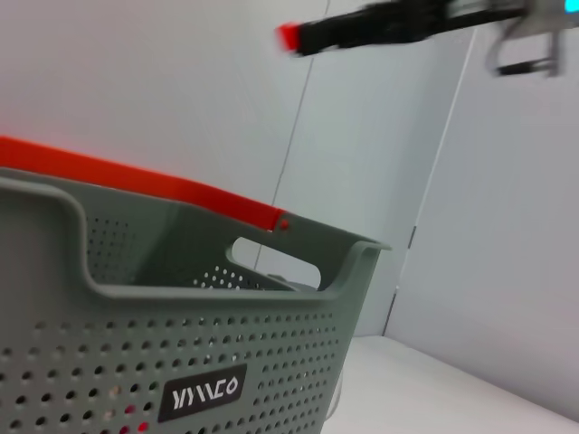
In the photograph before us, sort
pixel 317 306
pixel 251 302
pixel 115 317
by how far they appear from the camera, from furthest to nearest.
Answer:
pixel 317 306
pixel 251 302
pixel 115 317

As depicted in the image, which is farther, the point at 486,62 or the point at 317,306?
the point at 486,62

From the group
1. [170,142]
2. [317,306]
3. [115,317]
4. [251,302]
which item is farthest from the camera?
[170,142]

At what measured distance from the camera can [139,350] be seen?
250 mm

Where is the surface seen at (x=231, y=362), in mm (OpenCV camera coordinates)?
(-29, 77, 298)

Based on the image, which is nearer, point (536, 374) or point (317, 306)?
point (317, 306)

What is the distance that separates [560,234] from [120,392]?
78.1 centimetres

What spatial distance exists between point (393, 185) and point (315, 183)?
20.5cm

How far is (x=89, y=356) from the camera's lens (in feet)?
0.76

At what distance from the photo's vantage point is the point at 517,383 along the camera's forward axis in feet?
2.84

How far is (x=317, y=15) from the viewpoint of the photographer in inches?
25.79

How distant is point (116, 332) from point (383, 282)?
756mm

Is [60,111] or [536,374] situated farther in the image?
[536,374]

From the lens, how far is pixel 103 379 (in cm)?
24.1

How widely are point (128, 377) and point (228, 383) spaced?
6.7 centimetres

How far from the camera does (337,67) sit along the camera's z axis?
2.318ft

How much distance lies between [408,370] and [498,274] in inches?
8.82

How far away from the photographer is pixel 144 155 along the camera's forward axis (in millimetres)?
531

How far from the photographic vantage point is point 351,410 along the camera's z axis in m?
0.61

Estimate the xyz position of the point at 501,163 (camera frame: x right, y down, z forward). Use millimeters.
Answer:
(357, -94, 910)

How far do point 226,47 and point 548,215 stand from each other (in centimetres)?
57.9

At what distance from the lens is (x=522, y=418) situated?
29.45 inches

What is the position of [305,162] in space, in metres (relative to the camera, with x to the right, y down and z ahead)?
(0.028, -0.075, 0.710)
